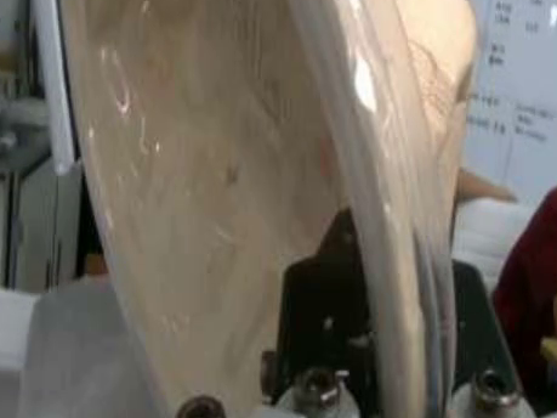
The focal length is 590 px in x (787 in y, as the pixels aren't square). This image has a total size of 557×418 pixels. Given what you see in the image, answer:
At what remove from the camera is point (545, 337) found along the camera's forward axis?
150.3 cm

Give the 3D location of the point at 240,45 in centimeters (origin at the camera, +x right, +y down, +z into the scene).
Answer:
(-1.1, -3.6, 17.7)

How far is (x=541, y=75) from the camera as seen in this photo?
7.797ft

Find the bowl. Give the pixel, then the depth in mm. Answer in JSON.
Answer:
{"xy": [223, 90], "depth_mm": 185}

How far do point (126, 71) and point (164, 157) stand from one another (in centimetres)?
2.4

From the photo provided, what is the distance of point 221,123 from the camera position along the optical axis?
7.37 inches

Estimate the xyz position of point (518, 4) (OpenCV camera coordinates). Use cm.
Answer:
(96.5, -61.7, 231.4)

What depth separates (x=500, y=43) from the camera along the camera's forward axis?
2.343 m

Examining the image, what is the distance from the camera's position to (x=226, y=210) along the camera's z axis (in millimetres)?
189

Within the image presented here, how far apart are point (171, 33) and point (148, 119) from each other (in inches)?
0.90

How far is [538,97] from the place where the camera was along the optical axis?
2.395m

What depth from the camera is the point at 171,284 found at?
7.68 inches

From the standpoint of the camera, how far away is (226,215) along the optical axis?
0.621ft
